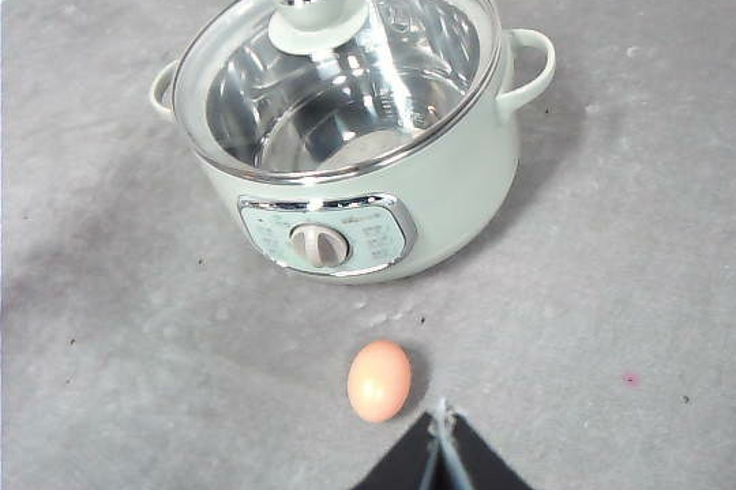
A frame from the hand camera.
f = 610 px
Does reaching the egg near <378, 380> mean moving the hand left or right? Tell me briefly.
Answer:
The answer is left.
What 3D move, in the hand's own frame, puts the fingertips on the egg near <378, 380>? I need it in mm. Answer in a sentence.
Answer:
Go 46 millimeters to the left, 123 millimeters down and 251 millimeters forward.
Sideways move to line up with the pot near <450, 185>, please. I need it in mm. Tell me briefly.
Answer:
3 millimeters to the right, approximately.
